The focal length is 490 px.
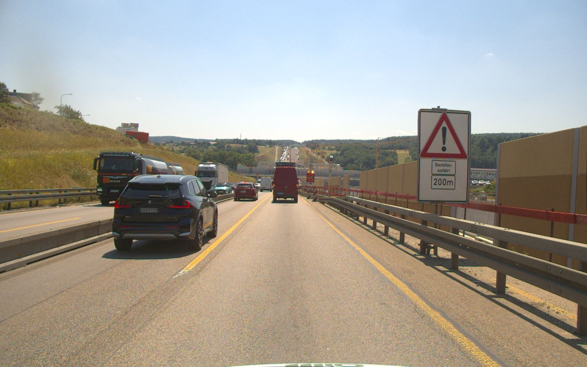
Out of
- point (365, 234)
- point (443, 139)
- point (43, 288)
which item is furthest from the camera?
point (365, 234)

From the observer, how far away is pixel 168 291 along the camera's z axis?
22.3 feet

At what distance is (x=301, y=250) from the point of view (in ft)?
36.2

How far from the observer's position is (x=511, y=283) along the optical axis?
25.7ft

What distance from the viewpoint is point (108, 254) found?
1015 centimetres

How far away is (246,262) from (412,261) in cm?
335

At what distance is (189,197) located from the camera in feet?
33.7

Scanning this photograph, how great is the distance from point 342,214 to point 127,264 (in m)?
15.9

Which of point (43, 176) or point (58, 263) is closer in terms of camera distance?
point (58, 263)

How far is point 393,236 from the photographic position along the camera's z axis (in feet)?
47.7

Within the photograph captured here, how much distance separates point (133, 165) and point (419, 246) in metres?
23.3

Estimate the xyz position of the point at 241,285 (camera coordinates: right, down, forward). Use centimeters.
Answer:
(-83, 148, 729)

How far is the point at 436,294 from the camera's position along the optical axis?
6887 millimetres

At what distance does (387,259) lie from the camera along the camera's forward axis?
32.9 ft

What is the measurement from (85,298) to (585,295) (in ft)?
19.1

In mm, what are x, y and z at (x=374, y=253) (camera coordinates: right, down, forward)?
(1684, 1532, 10935)

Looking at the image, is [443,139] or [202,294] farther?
[443,139]

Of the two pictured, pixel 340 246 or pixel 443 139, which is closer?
pixel 443 139

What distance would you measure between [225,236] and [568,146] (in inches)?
396

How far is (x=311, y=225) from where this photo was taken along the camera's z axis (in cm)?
1764

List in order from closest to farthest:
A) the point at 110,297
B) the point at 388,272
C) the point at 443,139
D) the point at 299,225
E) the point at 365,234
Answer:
the point at 110,297 → the point at 388,272 → the point at 443,139 → the point at 365,234 → the point at 299,225

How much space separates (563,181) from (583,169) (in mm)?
963

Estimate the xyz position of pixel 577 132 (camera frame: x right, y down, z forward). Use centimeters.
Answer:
(778, -126, 1373)
